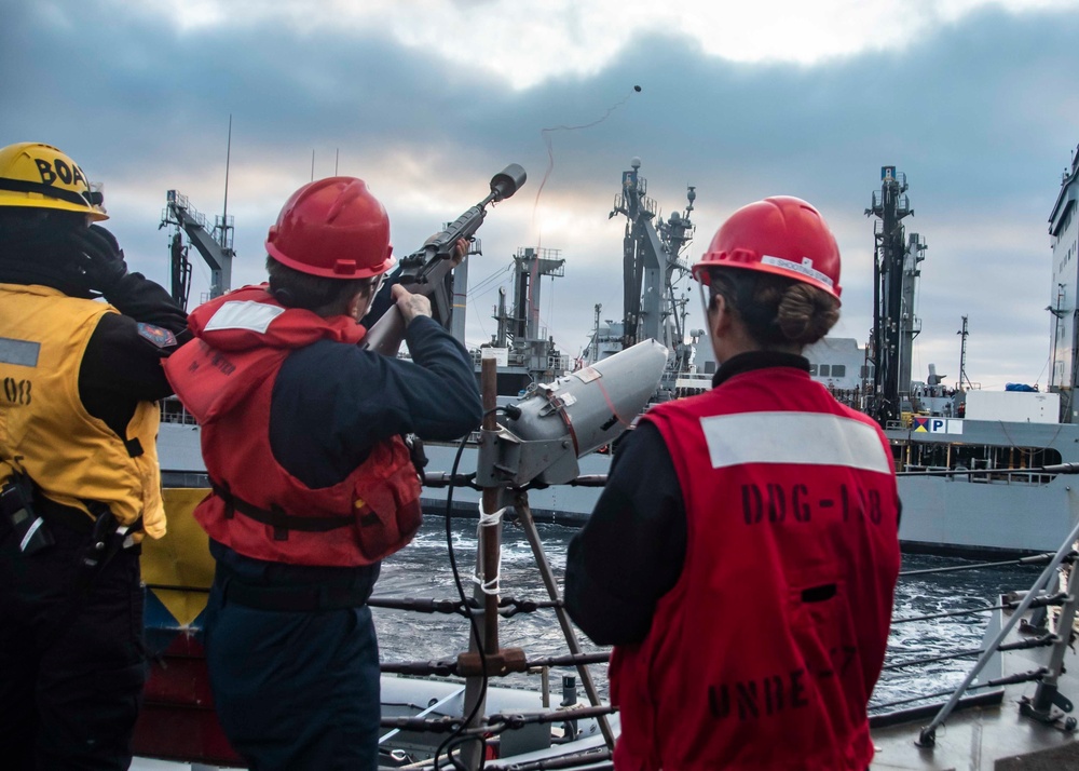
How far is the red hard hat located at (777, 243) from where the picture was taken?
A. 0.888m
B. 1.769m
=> B.
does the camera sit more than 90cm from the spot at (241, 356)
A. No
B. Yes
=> B.
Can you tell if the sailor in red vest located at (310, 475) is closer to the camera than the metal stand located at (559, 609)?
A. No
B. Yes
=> B.
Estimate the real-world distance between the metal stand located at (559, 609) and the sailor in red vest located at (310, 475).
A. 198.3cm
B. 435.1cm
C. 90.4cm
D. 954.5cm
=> C.
